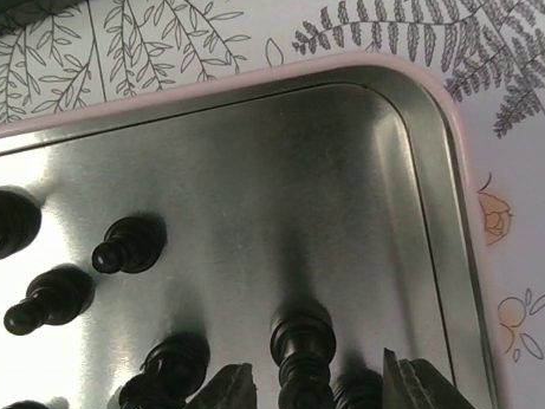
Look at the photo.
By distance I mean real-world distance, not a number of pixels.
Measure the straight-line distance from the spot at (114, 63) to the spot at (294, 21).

5 cm.

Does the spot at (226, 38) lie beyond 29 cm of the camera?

No.

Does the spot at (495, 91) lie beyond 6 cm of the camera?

Yes.

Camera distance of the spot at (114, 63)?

15 cm.

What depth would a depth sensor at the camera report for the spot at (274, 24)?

14 cm.

